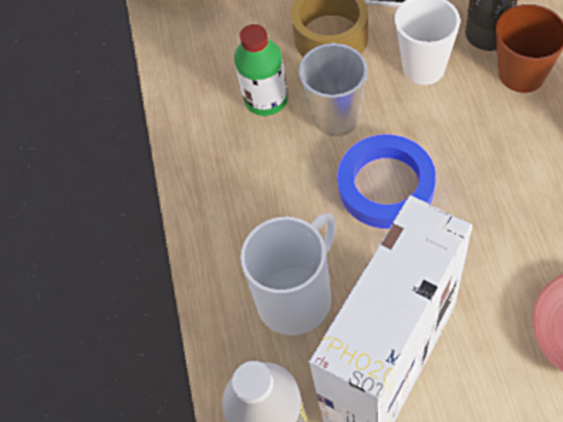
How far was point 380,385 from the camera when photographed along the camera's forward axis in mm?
627

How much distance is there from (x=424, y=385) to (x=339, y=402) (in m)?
0.148

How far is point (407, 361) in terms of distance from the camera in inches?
27.20

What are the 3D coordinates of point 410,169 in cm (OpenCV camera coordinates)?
(15.0, -4.8, 94.1)

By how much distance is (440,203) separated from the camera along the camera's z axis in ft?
3.004

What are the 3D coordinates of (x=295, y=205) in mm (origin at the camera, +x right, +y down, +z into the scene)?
(16, -7, 934)

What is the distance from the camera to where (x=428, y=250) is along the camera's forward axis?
0.676m

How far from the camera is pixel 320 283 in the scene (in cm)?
78.8

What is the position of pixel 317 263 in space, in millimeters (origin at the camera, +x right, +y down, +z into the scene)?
(38, 55, 857)

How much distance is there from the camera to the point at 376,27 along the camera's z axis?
104.8cm

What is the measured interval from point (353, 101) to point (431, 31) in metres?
0.167

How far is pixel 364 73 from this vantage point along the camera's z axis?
89.5 cm

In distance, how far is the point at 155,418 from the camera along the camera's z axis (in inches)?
58.59

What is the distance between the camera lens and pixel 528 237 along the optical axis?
88.3cm
